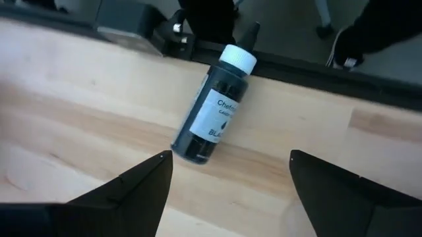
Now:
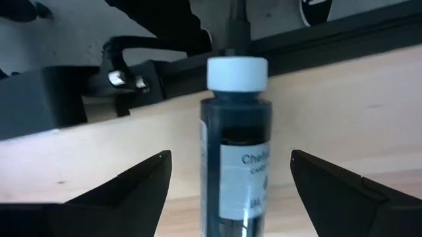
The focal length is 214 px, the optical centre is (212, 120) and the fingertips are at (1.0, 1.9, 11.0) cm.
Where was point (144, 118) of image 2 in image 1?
[172, 65]
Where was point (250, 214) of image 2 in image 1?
[206, 138]
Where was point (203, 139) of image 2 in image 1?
[202, 84]
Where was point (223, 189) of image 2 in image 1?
[199, 114]
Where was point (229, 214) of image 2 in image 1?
[195, 130]
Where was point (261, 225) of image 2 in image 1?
[208, 149]
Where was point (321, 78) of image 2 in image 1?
[281, 89]
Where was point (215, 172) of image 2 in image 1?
[199, 103]
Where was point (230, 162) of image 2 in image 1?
[211, 100]
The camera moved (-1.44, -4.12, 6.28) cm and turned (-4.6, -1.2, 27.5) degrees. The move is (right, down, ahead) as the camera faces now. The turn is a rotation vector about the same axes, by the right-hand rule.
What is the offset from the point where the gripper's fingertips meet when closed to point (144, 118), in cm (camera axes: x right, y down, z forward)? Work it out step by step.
Same point in image 1: (172, 65)
Lens distortion: small
Corrected for the turn = (172, 65) rotated by (4.6, 1.2, -27.5) degrees = (150, 72)
Parallax in y = 72 − 118 = -46 px
Pixels from centre = 72 − 120 = -48 px
Depth = (focal length × move down − pixels from centre × move ahead) ÷ parallax = (214 × (-4.12) − (-48) × 6.28) ÷ (-46) = (-881.68 − (-301.44)) ÷ (-46) = -580.24 ÷ (-46) = 12.6 cm
Right of the camera = (x − centre x) × depth ÷ focal length = (144 − 212) × 12.6 ÷ 214 = -4.0 cm
Down from the camera = (y − centre y) × depth ÷ focal length = (118 − 120) × 12.6 ÷ 214 = -0.1 cm
Offset = (right, down, depth) − fingertips = (-4.0, -0.1, 12.6) − (1.0, 1.9, 11.0) = (-5.0, -2.0, 1.6) cm
Between the fingers? no
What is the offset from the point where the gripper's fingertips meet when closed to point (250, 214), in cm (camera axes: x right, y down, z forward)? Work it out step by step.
Same point in image 1: (206, 138)
Lens distortion: small
Corrected for the turn = (206, 138) rotated by (4.6, 1.2, -27.5) degrees = (215, 121)
Parallax in y = 121 − 214 = -93 px
Pixels from centre = 121 − 120 = 1 px
Depth = (focal length × move down − pixels from centre × move ahead) ÷ parallax = (214 × (-4.12) − 1 × 6.28) ÷ (-93) = (-881.68 − 6.28) ÷ (-93) = -887.96 ÷ (-93) = 9.5 cm
Right of the camera = (x − centre x) × depth ÷ focal length = (250 − 212) × 9.5 ÷ 214 = 1.7 cm
Down from the camera = (y − centre y) × depth ÷ focal length = (214 − 120) × 9.5 ÷ 214 = 4.2 cm
Offset = (right, down, depth) − fingertips = (1.7, 4.2, 9.5) − (1.0, 1.9, 11.0) = (0.7, 2.3, -1.5) cm
Between the fingers? maybe
